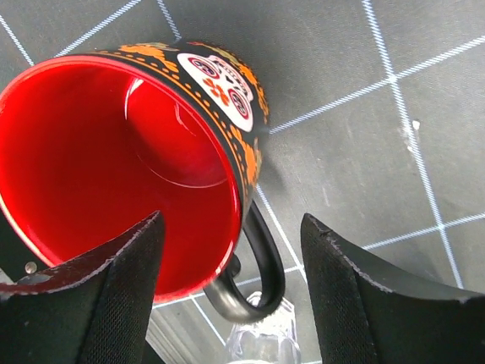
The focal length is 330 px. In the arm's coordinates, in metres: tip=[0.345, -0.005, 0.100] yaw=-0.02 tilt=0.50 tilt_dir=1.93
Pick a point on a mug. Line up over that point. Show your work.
Mug: pixel (104, 138)
Where the gripper would land: (231, 220)
Offset right in the picture ≈ -0.086 m
Offset up in the picture ≈ 0.020 m
Picture right, in the arm's axes = (cos(yaw), sin(yaw)) = (cos(-0.02), sin(-0.02)) = (1.000, -0.020)
Picture up, in the arm's axes = (-sin(yaw), cos(yaw)) = (0.020, 1.000)
Move = offset right × picture right + offset up × picture up = -0.086 × (1.000, -0.020) + 0.020 × (0.020, 1.000) = (-0.086, 0.022) m
New position = tip + move = (0.345, -0.005) + (-0.086, 0.022) = (0.259, 0.017) m
Length of the move = √((-0.086)² + 0.022²) = 0.089 m
Lined up before the move (within 0.02 m)? 0.089 ≥ 0.02, so no
